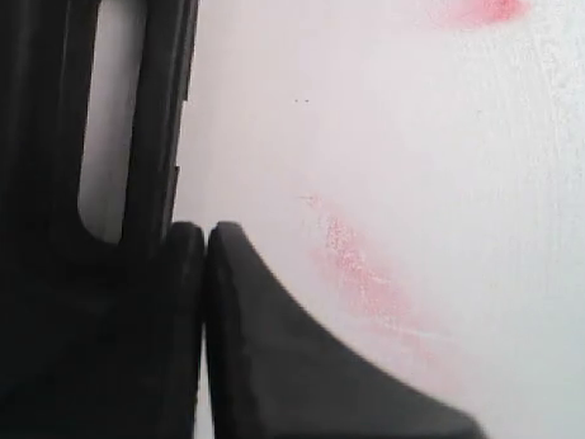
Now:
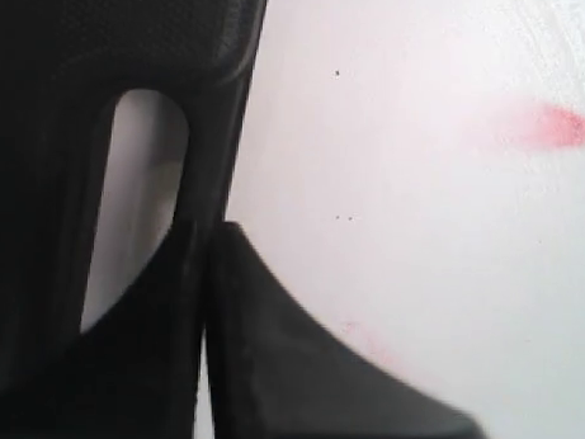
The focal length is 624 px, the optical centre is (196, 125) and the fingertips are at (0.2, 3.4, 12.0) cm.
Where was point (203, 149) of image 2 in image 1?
[156, 13]
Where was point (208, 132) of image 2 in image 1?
out of view
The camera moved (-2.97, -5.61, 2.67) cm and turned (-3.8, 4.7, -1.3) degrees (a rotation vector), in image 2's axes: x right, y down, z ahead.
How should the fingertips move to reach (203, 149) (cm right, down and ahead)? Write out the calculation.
Same point in image 1: (156, 13)
Lens distortion: small
With the camera's turn undone = (156, 13) rotated by (3.8, -4.7, 1.3) degrees = (106, -33)
Disparity in y = -33 - 149 = -182 px
Pixels from centre = -33 - 125 = -158 px
Depth = (focal length * move down - pixels from centre * move ahead) / disparity = (624 * (-5.61) - (-158) * 2.67) / (-182) = (-3500.64 - (-421.86)) / (-182) = -3078.78 / (-182) = 16.9 cm
Right of the camera = (x - centre x) * depth / focal length = (203 - 196) * 16.9 / 624 = 0.2 cm
Down from the camera = (y - centre y) * depth / focal length = (149 - 125) * 16.9 / 624 = 0.6 cm
Offset = (right, down, depth) - fingertips = (0.2, 0.6, 16.9) - (0.2, 3.4, 12.0) = (0.0, -2.8, 4.9) cm
Between the fingers? no
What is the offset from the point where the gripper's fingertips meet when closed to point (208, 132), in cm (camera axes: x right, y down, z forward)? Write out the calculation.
Same point in image 1: out of view, so can't triangulate
Estimated depth ≈ 16.8 cm
Right of the camera = (x - centre x) * depth / focal length = (208 - 196) * 16.8 / 624 = 0.3 cm
Down from the camera = (y - centre y) * depth / focal length = (132 - 125) * 16.8 / 624 = 0.2 cm
Offset = (right, down, depth) - fingertips = (0.3, 0.2, 16.8) - (0.2, 3.4, 12.0) = (0.1, -3.2, 4.8) cm
Between the fingers? no
